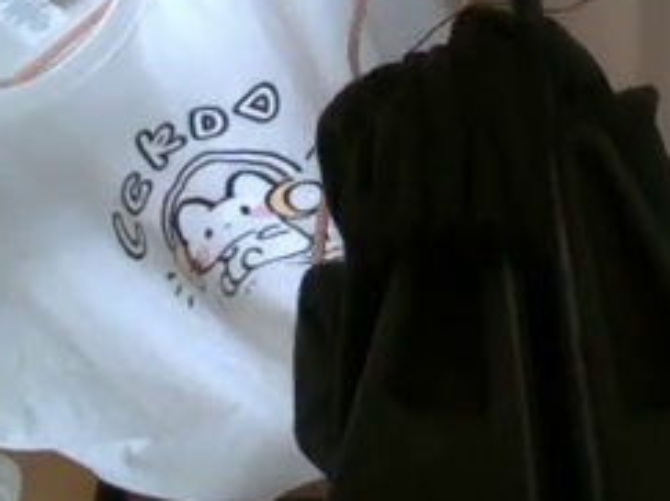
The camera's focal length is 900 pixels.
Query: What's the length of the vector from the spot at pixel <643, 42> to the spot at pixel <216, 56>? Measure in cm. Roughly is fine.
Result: 48 cm
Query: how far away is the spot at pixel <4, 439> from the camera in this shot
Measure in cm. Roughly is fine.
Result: 65 cm
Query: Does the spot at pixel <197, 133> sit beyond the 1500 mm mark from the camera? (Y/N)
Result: N
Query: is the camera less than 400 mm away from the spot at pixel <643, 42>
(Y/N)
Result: N
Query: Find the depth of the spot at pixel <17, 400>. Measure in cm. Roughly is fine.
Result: 64 cm
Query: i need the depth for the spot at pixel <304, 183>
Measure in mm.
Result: 725 mm
